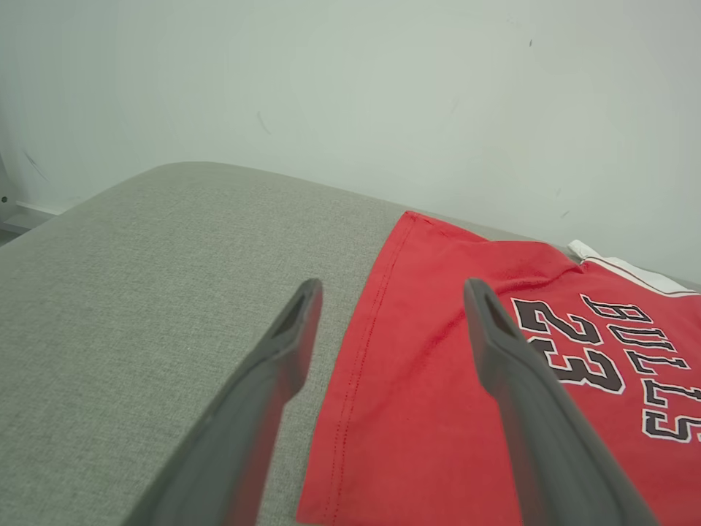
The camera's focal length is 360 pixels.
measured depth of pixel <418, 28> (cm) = 50.8
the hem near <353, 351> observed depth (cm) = 23.9
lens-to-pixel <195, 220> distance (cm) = 34.6
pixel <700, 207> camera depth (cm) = 57.2
